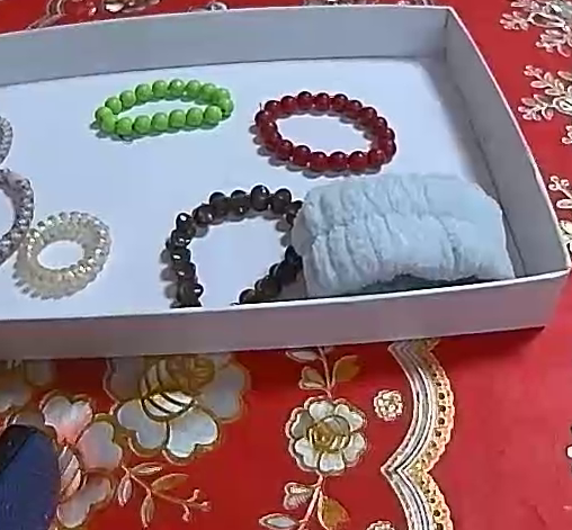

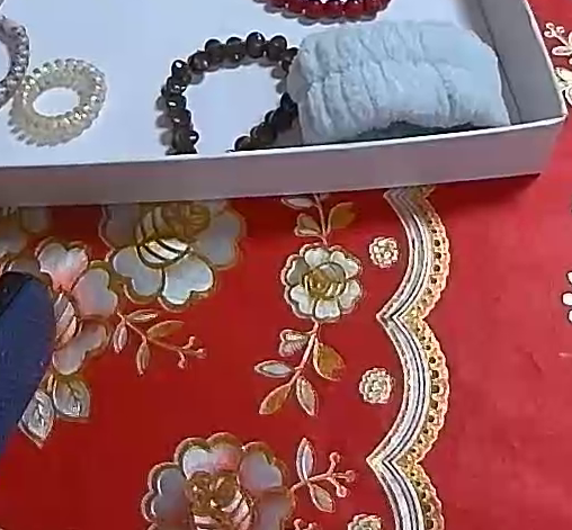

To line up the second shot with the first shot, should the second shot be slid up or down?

down

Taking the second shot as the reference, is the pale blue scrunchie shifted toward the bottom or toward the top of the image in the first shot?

toward the bottom

